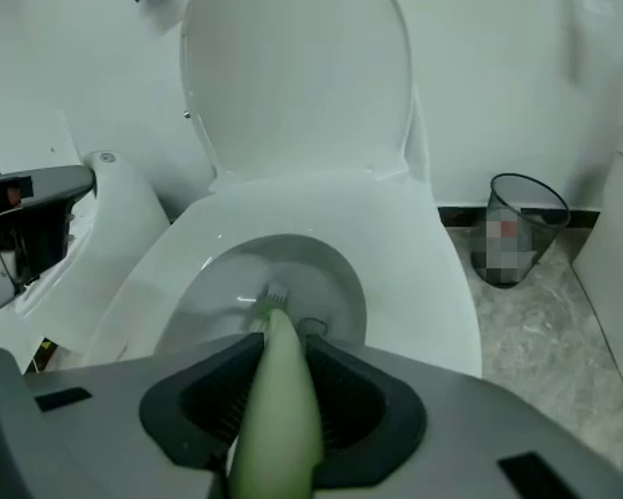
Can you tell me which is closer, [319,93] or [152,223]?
[319,93]

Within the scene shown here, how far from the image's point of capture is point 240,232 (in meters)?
0.260

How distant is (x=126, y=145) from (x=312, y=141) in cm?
96.3

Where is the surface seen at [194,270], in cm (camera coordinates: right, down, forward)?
(-14.3, 2.7, 22.5)

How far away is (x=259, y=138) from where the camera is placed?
295 millimetres

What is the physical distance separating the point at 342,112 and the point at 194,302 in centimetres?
32.5

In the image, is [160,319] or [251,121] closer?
[160,319]

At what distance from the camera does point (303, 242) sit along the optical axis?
259mm

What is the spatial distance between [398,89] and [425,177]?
127 millimetres

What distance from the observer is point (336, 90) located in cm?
23.3

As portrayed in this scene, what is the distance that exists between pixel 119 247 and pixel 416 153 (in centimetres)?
75.6

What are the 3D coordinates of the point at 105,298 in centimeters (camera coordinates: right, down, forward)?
(-59.0, 15.5, 40.7)

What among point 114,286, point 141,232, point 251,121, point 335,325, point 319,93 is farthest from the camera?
point 141,232

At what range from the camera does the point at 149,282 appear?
0.636 feet

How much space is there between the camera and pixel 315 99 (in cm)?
24.7

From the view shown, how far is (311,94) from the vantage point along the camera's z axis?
243 millimetres

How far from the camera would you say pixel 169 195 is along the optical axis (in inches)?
32.59

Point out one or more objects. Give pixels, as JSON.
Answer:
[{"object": "handle", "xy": [278, 432]}, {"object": "dark waste bin", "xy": [519, 230]}, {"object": "bristles", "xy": [272, 295]}]
